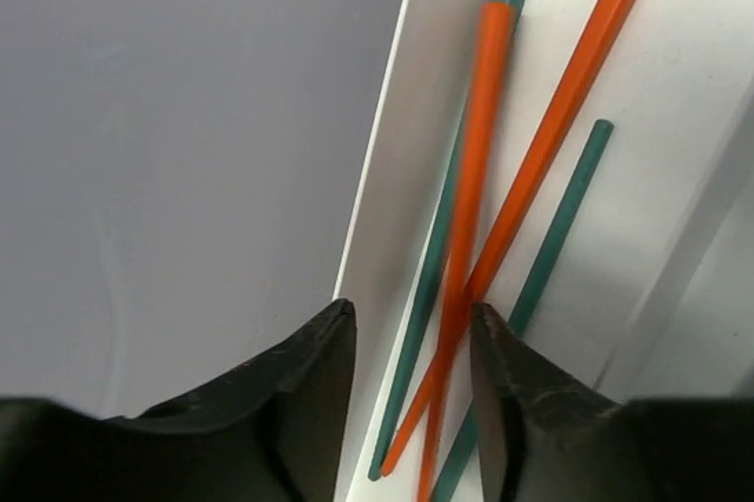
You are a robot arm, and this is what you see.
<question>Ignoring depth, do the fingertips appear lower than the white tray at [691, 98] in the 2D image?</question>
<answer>Yes.</answer>
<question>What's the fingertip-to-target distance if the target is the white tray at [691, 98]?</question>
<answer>About 0.087 m from the white tray at [691, 98].</answer>
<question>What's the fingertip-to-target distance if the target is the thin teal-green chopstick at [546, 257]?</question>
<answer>About 0.041 m from the thin teal-green chopstick at [546, 257].</answer>
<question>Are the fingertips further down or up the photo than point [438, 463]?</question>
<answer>The fingertips are further up in the photo.</answer>
